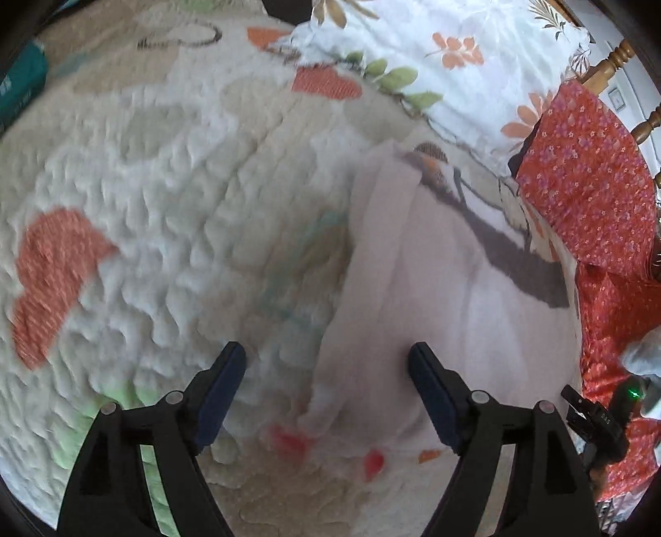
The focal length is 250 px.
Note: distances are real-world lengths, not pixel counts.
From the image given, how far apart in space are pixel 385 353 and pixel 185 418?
0.095m

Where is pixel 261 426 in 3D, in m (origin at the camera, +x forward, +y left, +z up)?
(0.106, 0.033, -0.074)

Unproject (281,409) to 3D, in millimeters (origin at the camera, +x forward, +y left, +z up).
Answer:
(115, 23, -67)

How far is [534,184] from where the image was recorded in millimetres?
403

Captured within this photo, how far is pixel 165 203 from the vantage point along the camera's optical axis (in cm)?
12.0

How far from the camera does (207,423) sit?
6.5 centimetres

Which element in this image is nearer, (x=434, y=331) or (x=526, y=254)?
(x=434, y=331)

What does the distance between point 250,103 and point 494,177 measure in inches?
14.62

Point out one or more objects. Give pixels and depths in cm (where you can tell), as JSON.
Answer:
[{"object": "white quilted bedspread", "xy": [157, 215], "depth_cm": 11.6}, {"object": "grey band", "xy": [512, 252]}, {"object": "small pale pink garment", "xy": [434, 289]}, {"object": "red floral cloth", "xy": [591, 186]}, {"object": "wooden bed rail", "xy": [612, 66]}, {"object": "white floral pillow", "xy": [455, 50]}]

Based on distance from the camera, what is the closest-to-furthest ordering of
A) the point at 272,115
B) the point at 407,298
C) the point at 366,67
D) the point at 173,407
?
the point at 173,407
the point at 407,298
the point at 272,115
the point at 366,67

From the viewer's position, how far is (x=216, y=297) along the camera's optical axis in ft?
0.399

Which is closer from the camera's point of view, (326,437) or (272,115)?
(326,437)

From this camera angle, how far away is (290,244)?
15.3 cm

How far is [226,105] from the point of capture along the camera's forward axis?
160mm

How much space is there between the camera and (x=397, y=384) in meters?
0.118

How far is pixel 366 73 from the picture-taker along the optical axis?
251mm

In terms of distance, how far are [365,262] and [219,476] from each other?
5.32 inches

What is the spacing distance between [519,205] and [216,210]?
0.461 metres
